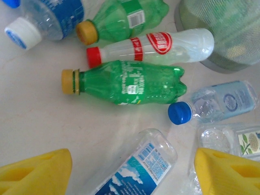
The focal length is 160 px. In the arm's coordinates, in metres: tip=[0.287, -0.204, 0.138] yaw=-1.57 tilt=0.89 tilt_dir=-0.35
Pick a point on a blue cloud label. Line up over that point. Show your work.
Blue cloud label: at (138, 168)
Spot straight below the gripper: (94, 158)
Offset right in the picture ≈ 0.035 m
Offset up in the picture ≈ -0.010 m
Picture right, in the arm's axes = (cos(yaw), sin(yaw)) = (cos(-1.57), sin(-1.57)) = (0.001, -1.000)
Picture up, in the arm's axes = (-sin(yaw), cos(yaw)) = (1.000, 0.001)
Move = offset right × picture right + offset up × picture up = 0.035 × (0.001, -1.000) + (-0.010) × (1.000, 0.001) = (-0.010, -0.035) m
Target = tip + move = (0.287, -0.204) + (-0.010, -0.035) = (0.277, -0.239) m
Distance to move = √((-0.010)² + (-0.035)²) = 0.036 m
Lined up already (within 0.02 m)? 0.036 ≥ 0.02, so no
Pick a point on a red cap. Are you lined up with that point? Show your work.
Red cap: at (93, 57)
Spot straight below the gripper: (94, 158)
Offset right in the picture ≈ -0.016 m
Offset up in the picture ≈ 0.126 m
Picture right, in the arm's axes = (cos(yaw), sin(yaw)) = (cos(-1.57), sin(-1.57)) = (0.001, -1.000)
Picture up, in the arm's axes = (-sin(yaw), cos(yaw)) = (1.000, 0.001)
Move = offset right × picture right + offset up × picture up = -0.016 × (0.001, -1.000) + 0.126 × (1.000, 0.001) = (0.126, 0.016) m
Target = tip + move = (0.287, -0.204) + (0.126, 0.016) = (0.413, -0.188) m
Distance to move = √(0.126² + 0.016²) = 0.127 m
Lined up (within 0.02 m)? 0.127 ≥ 0.02, so no
